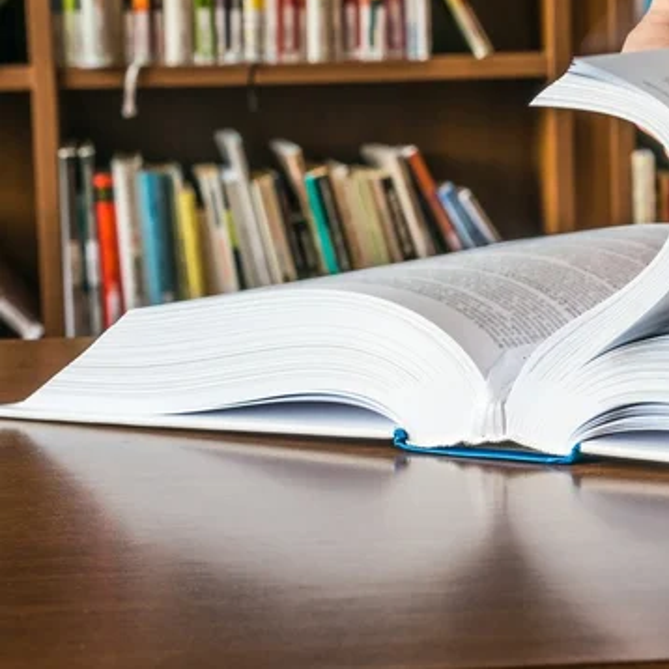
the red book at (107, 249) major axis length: 0.21 metres
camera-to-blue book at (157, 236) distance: 3.33 metres
